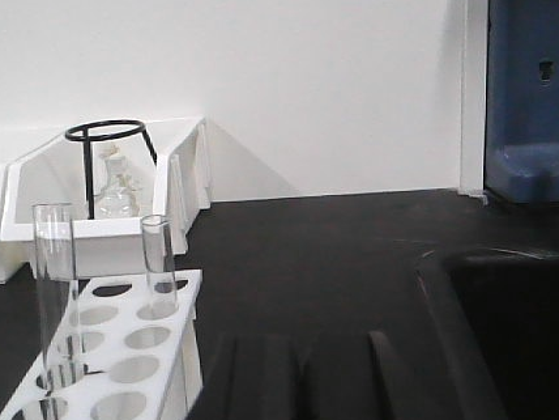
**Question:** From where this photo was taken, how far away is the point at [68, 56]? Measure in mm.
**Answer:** Somewhere near 778 millimeters.

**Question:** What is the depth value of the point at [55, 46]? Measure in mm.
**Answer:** Roughly 775 millimeters from the viewpoint.

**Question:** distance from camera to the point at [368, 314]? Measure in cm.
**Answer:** 52.3 centimeters or so.

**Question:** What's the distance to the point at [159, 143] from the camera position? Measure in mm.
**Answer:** It's roughly 783 millimeters from the lens.

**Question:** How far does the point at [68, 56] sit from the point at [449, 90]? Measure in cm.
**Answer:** About 45.1 centimeters, straight-line.

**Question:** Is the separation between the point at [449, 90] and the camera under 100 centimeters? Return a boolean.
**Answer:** True

